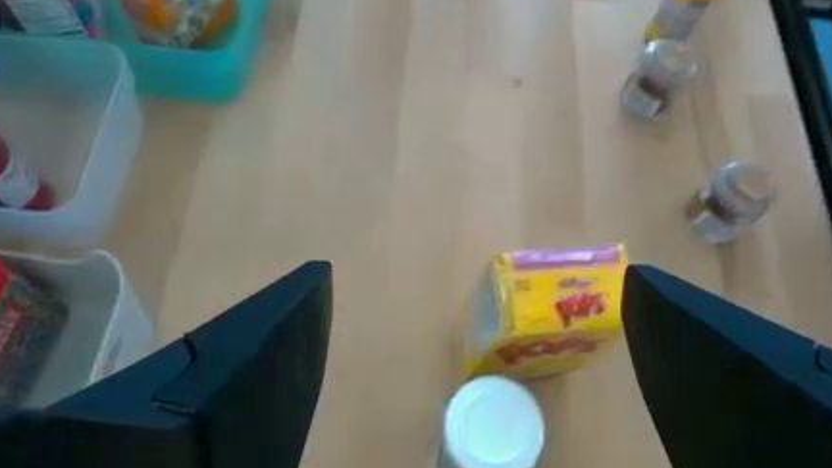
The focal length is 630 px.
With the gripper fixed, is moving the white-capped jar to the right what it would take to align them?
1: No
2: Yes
1
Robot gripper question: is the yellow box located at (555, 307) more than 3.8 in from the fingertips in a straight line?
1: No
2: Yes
2
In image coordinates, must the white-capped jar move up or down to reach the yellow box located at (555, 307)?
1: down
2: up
2
